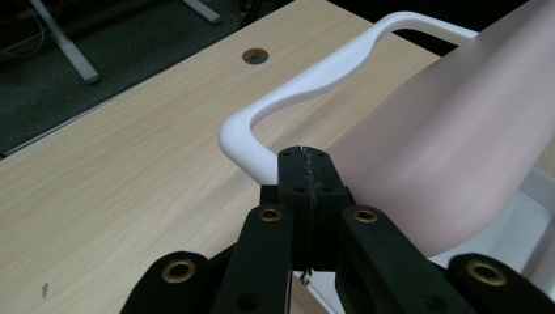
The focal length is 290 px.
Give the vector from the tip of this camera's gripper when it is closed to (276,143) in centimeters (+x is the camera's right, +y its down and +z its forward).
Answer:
(-1.1, -2.8, 31.1)

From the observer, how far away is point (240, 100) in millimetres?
472

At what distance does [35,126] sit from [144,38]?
715 millimetres

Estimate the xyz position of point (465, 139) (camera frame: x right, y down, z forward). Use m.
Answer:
(0.069, -0.007, 0.103)

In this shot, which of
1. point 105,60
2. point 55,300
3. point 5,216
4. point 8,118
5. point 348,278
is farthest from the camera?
point 105,60

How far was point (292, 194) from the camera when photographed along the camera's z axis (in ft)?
0.264

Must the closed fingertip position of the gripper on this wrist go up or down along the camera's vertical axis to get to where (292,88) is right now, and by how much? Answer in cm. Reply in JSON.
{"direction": "up", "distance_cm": 5.0}

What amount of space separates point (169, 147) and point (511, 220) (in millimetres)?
446

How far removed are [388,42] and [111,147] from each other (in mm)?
532

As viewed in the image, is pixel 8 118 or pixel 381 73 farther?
pixel 8 118

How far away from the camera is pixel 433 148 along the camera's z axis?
0.334 feet

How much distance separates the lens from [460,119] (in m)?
0.110

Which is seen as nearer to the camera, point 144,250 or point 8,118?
point 144,250

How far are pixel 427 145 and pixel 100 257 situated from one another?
367 mm

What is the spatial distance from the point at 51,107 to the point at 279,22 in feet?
4.179

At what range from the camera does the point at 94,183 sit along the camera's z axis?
38.4 centimetres

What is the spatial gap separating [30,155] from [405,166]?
1.670ft

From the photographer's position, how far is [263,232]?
2.58 inches

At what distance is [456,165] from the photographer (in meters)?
0.098

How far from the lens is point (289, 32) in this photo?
58.0cm

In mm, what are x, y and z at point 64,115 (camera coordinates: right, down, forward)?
(-971, -189, 1286)

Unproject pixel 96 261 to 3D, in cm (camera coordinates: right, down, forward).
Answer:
(-21.1, 12.1, 32.8)

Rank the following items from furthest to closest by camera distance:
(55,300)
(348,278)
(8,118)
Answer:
(8,118), (55,300), (348,278)

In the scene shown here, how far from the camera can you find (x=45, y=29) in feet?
5.150

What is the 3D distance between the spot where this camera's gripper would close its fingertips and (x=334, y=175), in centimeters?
2.5

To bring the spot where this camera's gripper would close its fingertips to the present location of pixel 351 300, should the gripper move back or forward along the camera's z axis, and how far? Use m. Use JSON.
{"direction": "back", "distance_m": 0.043}

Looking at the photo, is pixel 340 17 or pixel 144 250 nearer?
pixel 144 250
